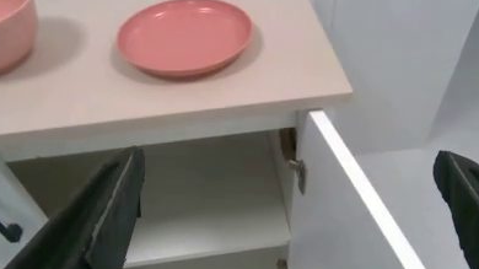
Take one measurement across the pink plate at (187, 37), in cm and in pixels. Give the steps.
True size ≈ 17.2 cm
Edges: (117, 42), (251, 33)
Size in the image = √((251 - 117)² + (42 - 33)²) = 134 px
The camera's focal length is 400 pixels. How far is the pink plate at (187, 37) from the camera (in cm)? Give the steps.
Depth = focal length · true size / size in the image = 400 · 17.2 / 134 = 51.3 cm
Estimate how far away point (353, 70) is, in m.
1.202
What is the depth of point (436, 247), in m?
1.205
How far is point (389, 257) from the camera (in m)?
0.378
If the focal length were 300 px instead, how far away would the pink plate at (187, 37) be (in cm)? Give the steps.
Depth = focal length · true size / size in the image = 300 · 17.2 / 134 = 38.5 cm
